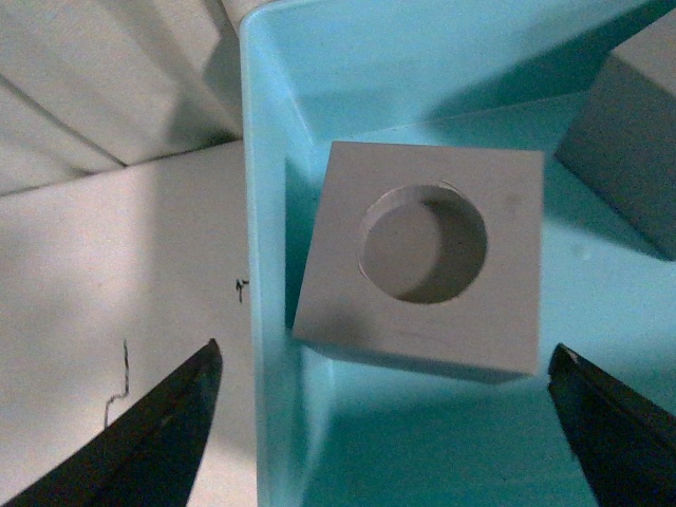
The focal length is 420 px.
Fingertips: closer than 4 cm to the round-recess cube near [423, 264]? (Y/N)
N.
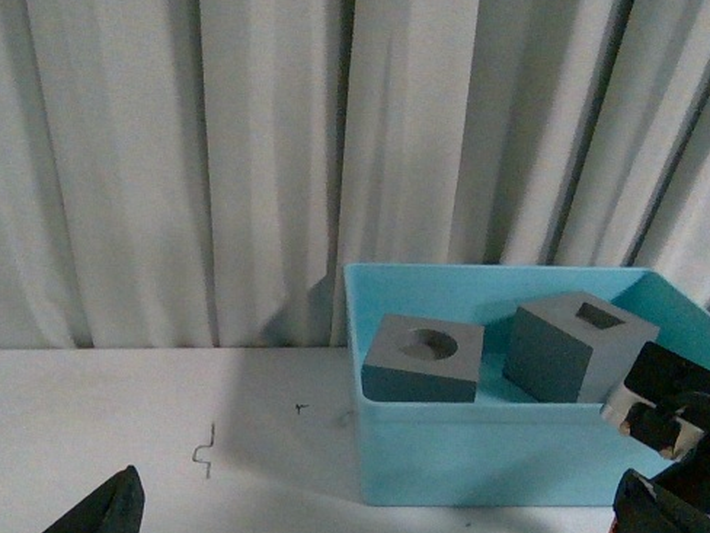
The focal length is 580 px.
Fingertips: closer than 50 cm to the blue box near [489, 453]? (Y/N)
Y.
